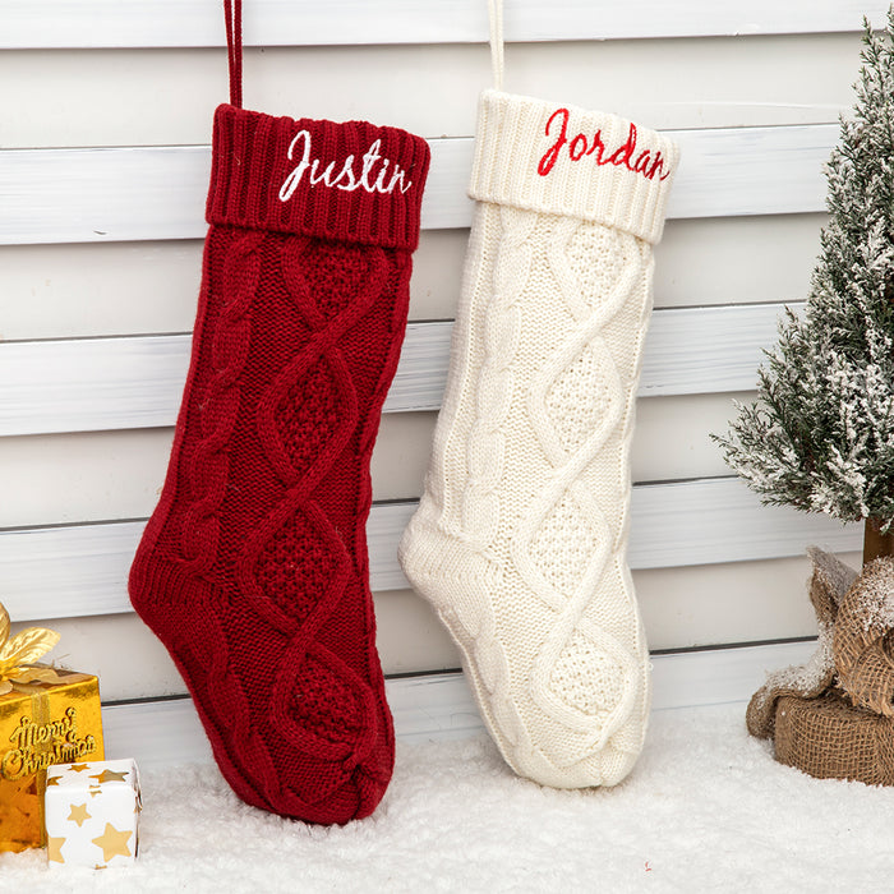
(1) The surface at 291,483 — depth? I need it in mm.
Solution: 974 mm
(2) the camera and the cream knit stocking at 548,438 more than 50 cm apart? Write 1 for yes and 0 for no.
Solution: 1
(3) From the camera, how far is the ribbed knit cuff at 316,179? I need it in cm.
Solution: 95.7 cm
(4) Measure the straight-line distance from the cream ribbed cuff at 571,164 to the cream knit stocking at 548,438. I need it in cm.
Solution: 18.2 cm
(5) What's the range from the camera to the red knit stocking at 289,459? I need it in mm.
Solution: 974 mm
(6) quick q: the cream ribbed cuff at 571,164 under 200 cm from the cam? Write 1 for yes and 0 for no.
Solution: 1
